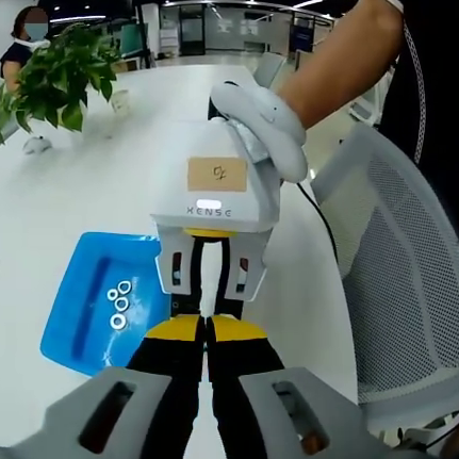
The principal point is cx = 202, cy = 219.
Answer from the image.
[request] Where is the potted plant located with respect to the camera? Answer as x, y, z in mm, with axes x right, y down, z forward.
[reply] (-321, -297, 343)
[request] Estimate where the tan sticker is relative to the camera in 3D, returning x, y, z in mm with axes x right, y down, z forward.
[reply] (3, -17, 98)
